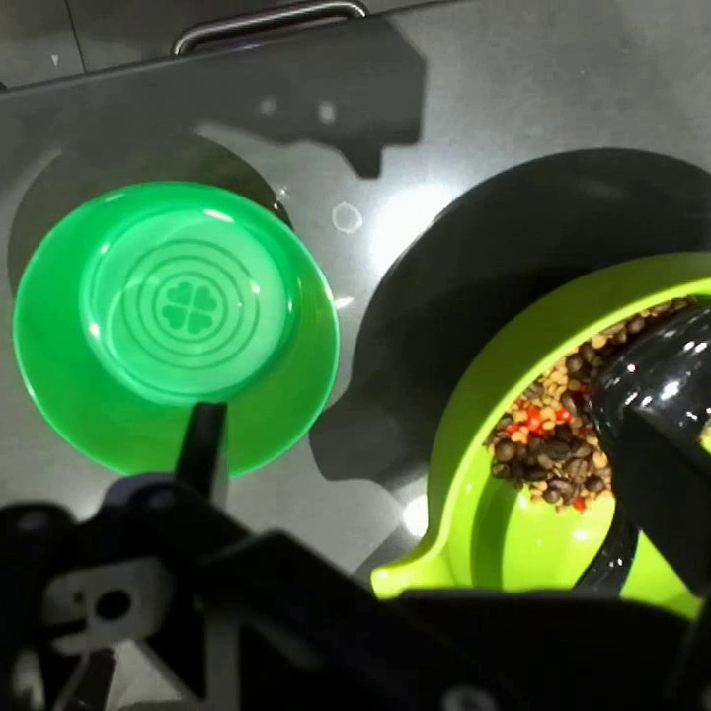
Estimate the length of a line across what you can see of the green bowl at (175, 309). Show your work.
Actual size ≈ 12.0 cm
Opposite edges: (13, 325), (338, 331)
Apparent size = √((338 − 13)² + (331 − 325)²) = 325 px
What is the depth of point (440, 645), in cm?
7.6
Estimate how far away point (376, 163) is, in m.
0.294
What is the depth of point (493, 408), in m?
0.239
